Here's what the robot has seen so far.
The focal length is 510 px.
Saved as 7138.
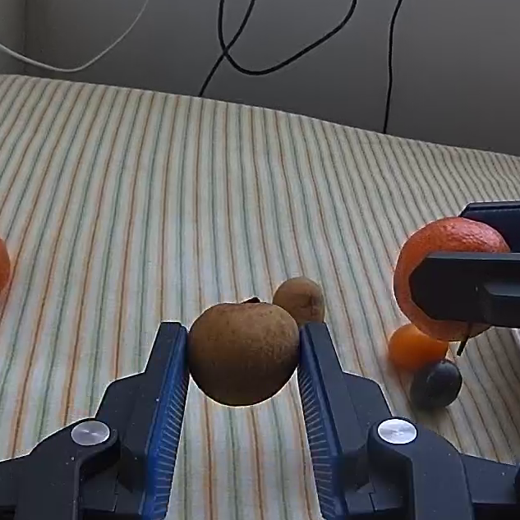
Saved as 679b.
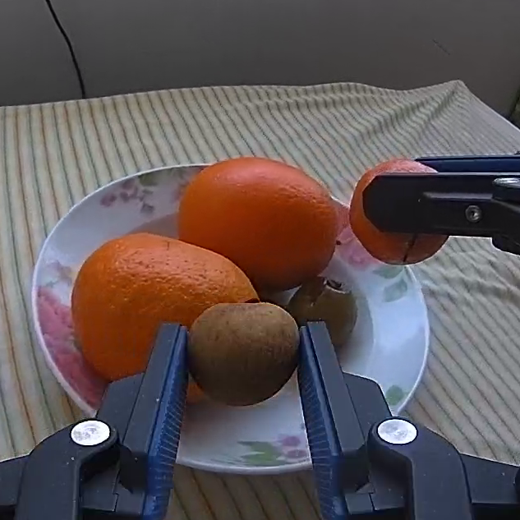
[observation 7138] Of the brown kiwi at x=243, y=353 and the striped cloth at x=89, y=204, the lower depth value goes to the brown kiwi.
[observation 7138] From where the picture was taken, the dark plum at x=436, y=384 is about 0.196 m away.
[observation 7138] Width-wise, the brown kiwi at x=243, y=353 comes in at 0.025 m.
